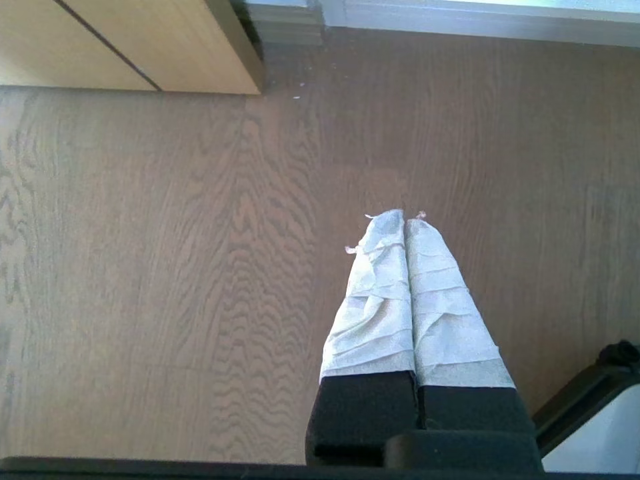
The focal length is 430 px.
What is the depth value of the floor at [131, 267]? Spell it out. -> Sixty-eight centimetres
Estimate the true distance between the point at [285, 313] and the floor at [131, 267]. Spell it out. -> Twenty-four centimetres
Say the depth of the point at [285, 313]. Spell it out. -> Sixty-five centimetres
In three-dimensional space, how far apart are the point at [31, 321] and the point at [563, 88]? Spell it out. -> Eighty-nine centimetres
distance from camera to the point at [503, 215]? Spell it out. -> Sixty-three centimetres
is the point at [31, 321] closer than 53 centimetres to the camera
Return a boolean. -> False
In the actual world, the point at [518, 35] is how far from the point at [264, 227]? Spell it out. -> Forty-nine centimetres
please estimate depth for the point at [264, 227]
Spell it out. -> Sixty-seven centimetres
